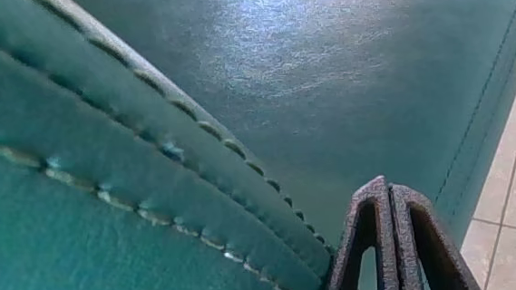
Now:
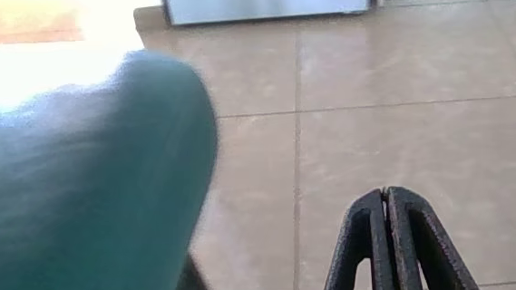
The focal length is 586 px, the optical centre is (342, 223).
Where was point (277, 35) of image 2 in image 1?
out of view
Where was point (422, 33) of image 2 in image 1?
out of view
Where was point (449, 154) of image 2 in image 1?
out of view
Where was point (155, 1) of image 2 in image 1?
out of view
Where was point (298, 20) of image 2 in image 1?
out of view
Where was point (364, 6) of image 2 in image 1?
out of view
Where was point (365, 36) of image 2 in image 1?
out of view
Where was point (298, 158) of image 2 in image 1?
out of view
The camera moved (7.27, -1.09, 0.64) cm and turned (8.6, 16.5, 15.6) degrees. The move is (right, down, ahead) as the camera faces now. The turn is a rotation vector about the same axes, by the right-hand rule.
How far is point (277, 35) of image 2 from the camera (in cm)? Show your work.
Match in image 1: out of view, so can't triangulate
Depth by eye: about 176.1 cm
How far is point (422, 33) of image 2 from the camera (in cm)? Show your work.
Match in image 1: out of view, so can't triangulate
Depth by eye: about 172.5 cm
